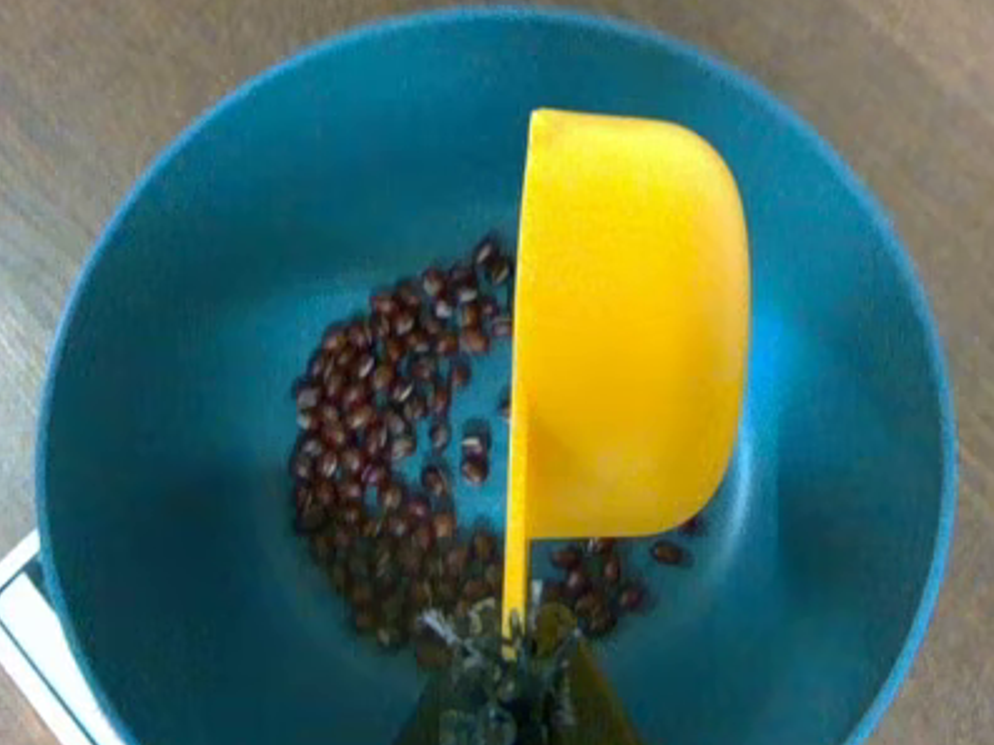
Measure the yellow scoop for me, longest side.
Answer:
approx. 5.9 centimeters
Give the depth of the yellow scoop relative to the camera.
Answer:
approx. 10.8 centimeters
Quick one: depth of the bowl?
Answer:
approx. 19.3 centimeters
